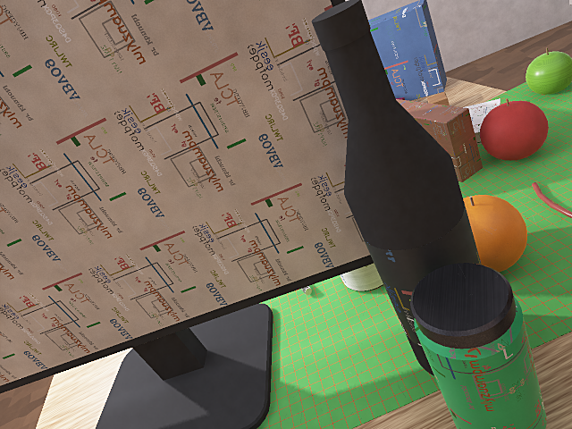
extra depth of the spot at pixel [549, 415] over the jar at pixel [478, 348]: 7 cm
closer to camera (the bottle at pixel [392, 171] vs the spot at pixel [260, 285]): the bottle at pixel [392, 171]
camera range to the spot at pixel [534, 349]: 35 cm
depth reading for the spot at pixel [339, 221]: 37 cm
the spot at pixel [17, 132] vs the spot at pixel [339, 289] nearer camera: the spot at pixel [17, 132]
the spot at pixel [241, 240] depth: 38 cm
